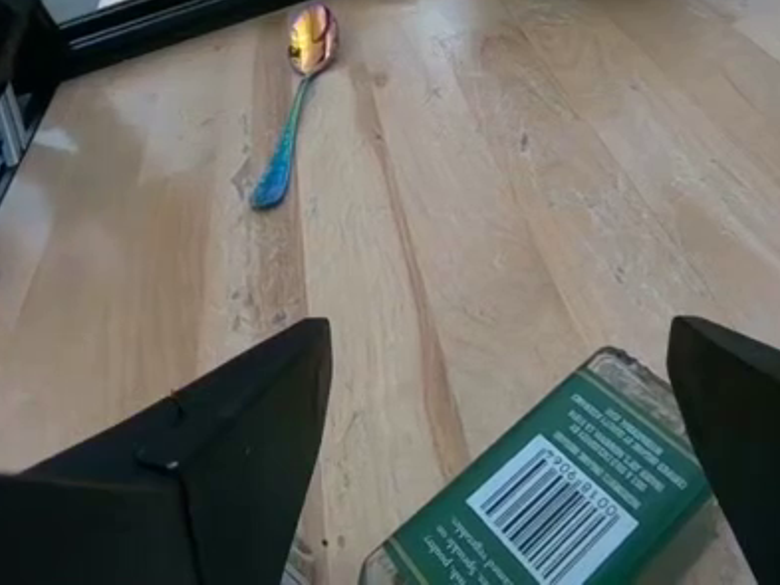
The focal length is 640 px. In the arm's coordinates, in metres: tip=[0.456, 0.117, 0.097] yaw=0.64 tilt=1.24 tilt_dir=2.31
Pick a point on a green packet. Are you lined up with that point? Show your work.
Green packet: at (578, 480)
Going straight down, the gripper lands at: (547, 481)
Offset right in the image ≈ 0.006 m
Offset up in the image ≈ -0.001 m
Image right, in the arm's axes = (cos(yaw), sin(yaw)) = (cos(0.64), sin(0.64)) = (0.802, 0.597)
Image up, in the arm's axes = (-sin(yaw), cos(yaw)) = (-0.597, 0.802)
Move = offset right × image right + offset up × image up = 0.006 × (0.802, 0.597) + (-0.001) × (-0.597, 0.802) = (0.005, 0.003) m
Goal = tip + move = (0.456, 0.117) + (0.005, 0.003) = (0.461, 0.120) m
Distance to move = √(0.005² + 0.003²) = 0.006 m
Lined up (within 0.02 m)? 0.006 < 0.02, so yes
